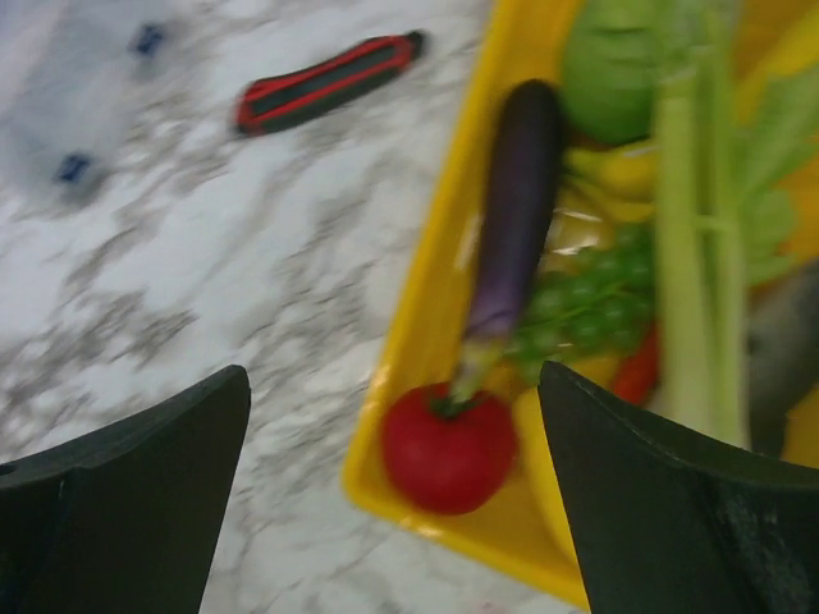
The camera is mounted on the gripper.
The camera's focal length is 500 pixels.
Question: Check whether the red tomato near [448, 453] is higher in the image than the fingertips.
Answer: no

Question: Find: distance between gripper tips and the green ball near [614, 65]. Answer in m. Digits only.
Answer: 0.205

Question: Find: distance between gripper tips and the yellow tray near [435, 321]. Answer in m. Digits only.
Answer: 0.173

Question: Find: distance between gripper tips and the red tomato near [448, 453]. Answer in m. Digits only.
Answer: 0.134

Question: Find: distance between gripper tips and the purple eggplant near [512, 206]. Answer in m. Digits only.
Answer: 0.176

